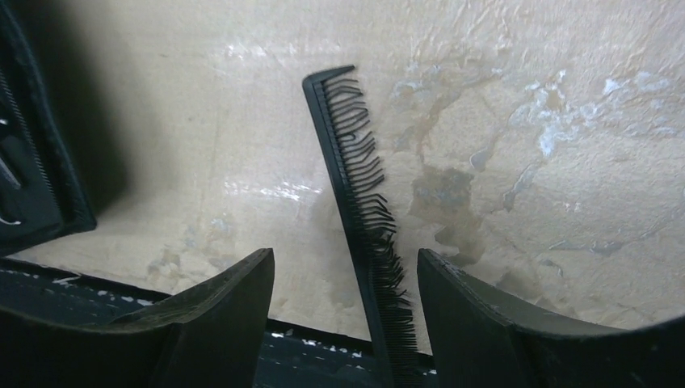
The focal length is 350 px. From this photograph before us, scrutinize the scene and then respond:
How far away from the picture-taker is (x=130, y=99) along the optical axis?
18.0 cm

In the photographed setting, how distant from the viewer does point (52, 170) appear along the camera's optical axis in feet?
0.496

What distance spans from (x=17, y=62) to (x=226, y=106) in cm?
8.3

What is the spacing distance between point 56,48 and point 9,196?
0.105m

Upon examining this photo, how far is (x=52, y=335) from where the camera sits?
41 mm

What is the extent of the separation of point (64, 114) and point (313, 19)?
6.15 inches

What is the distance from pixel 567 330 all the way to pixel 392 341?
0.125 metres

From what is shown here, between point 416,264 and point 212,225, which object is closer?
point 416,264

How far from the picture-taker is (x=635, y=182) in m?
0.131

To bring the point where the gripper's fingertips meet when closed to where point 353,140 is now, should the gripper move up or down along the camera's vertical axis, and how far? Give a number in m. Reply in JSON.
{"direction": "up", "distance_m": 0.052}

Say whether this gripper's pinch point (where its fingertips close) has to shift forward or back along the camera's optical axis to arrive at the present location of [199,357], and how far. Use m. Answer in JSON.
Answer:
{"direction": "back", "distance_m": 0.073}

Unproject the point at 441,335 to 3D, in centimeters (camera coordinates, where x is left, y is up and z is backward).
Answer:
(-3.0, -4.5, -11.5)

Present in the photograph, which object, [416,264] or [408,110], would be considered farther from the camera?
[416,264]

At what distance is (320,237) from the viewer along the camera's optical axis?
0.175 meters

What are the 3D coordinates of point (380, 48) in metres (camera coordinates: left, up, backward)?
(-0.012, 0.061, -0.141)

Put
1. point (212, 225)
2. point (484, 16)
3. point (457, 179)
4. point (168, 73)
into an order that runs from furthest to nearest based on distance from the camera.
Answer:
1. point (212, 225)
2. point (168, 73)
3. point (457, 179)
4. point (484, 16)

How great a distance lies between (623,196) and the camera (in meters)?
0.133

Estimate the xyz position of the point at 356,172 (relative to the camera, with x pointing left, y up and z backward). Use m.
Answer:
(-0.003, 0.012, -0.159)

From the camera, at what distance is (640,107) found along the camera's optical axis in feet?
0.405

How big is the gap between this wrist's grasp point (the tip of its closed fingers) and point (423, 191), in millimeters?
46

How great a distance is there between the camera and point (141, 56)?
0.171m

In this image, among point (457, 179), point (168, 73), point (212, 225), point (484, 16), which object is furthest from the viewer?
point (212, 225)

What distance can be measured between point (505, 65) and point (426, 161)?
4.6cm

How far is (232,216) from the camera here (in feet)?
0.607

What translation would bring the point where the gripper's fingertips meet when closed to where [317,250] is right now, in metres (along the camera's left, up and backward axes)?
(0.014, 0.000, -0.029)

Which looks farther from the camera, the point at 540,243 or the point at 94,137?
the point at 94,137

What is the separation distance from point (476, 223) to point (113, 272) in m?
0.223
